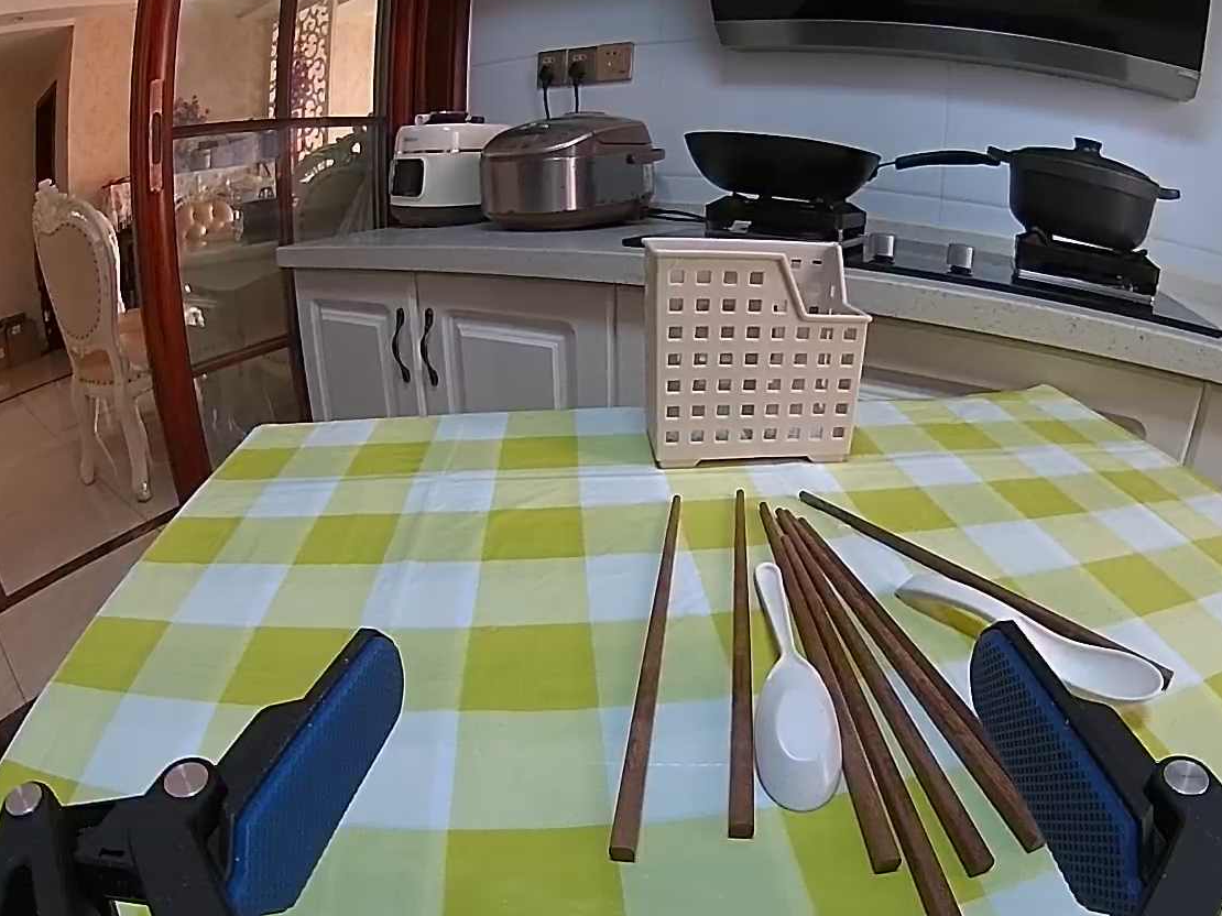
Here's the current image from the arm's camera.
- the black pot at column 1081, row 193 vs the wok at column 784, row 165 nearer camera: the black pot
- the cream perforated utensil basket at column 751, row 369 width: 14.8 centimetres
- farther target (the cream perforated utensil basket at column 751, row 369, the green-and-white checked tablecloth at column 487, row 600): the cream perforated utensil basket
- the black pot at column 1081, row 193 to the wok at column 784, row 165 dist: 41.8 centimetres
